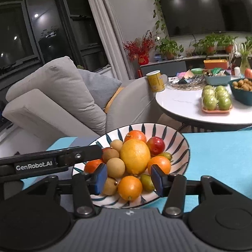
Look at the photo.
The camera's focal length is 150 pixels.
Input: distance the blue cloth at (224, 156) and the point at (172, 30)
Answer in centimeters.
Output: Roughly 235 centimeters.
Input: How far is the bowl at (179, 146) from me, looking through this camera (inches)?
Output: Roughly 9 inches.
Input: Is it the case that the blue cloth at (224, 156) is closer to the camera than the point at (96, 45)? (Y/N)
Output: Y.
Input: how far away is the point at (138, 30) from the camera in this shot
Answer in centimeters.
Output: Roughly 208 centimeters.
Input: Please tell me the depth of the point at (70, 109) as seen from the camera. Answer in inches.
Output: Roughly 21 inches.
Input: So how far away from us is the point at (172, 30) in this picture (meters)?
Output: Roughly 1.90 meters.
